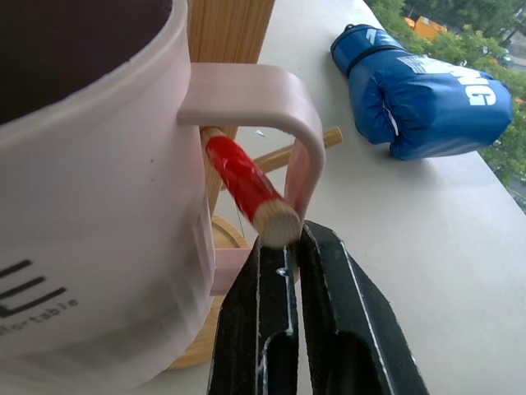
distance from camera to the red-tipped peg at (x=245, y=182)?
7.4 centimeters

